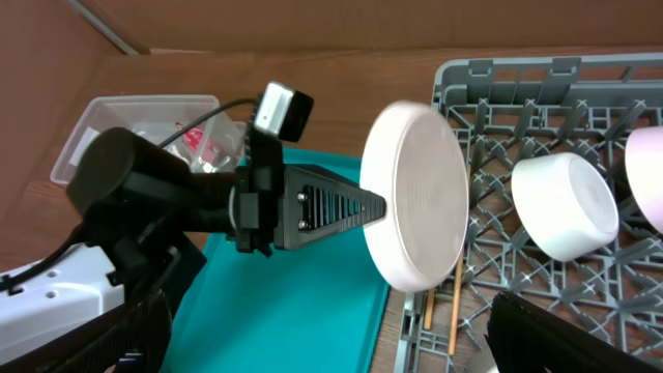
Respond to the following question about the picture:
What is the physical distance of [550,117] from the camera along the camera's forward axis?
466 mm

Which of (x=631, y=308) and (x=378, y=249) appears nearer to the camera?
(x=378, y=249)

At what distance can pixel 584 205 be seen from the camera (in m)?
0.323

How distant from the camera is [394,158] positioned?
24.9cm

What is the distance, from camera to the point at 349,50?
0.652m

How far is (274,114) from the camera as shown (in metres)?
0.255

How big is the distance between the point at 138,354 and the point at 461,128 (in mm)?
495

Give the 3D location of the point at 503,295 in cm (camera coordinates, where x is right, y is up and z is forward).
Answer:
(4.7, -3.0, 8.9)

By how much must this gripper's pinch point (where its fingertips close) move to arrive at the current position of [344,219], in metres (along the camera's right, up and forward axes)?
(0.012, 0.010, 0.151)

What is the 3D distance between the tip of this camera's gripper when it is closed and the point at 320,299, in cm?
39.7

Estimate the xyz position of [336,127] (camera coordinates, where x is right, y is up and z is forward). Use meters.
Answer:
(0.014, 0.099, 0.585)

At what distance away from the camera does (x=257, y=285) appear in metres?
0.508

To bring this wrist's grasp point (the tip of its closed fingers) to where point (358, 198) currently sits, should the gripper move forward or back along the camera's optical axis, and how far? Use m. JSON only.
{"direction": "forward", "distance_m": 0.149}

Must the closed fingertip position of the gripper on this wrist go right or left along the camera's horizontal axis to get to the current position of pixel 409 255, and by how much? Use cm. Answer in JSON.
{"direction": "right", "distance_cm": 6.2}

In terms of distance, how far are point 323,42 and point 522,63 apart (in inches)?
14.71

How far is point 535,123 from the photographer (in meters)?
0.468

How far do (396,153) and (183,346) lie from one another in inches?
17.94

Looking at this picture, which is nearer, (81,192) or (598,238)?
(81,192)

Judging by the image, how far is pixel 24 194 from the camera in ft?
2.571

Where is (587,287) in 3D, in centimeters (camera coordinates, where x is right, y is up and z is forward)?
(28.4, -11.2, 36.4)

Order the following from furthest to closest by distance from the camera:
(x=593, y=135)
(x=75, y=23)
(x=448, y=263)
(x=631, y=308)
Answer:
(x=75, y=23) → (x=593, y=135) → (x=631, y=308) → (x=448, y=263)

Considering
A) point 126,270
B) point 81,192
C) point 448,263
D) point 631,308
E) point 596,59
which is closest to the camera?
point 81,192

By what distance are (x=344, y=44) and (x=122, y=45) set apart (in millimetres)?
658

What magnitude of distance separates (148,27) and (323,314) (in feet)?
2.510

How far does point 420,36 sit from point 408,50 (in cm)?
3.3

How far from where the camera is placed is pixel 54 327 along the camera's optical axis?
0.770 ft

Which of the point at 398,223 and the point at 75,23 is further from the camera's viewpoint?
the point at 75,23
